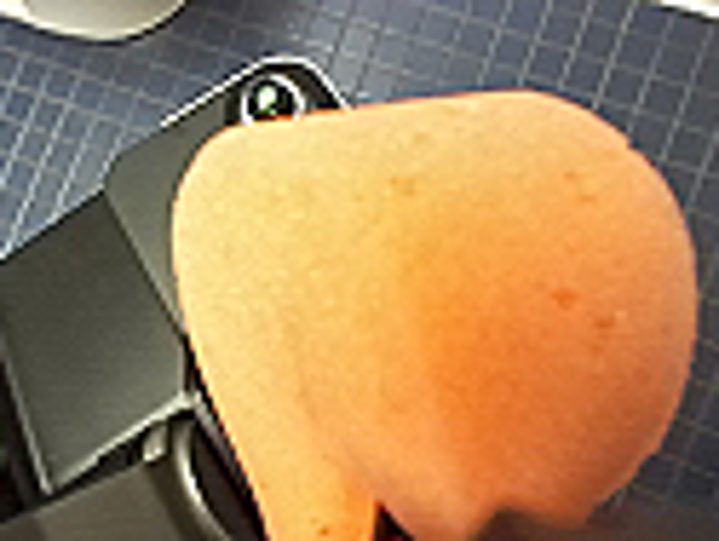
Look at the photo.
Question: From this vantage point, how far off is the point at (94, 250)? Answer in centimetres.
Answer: About 49.2 cm.

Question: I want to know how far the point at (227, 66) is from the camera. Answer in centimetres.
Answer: Depth: 73.6 cm.

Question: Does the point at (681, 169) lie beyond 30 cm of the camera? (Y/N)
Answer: Y

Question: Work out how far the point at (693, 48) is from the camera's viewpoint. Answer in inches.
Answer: Close to 27.0 in.

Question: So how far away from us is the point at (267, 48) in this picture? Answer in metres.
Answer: That's 0.732 m.

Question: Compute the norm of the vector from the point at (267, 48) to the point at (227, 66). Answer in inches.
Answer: roughly 2.5 in

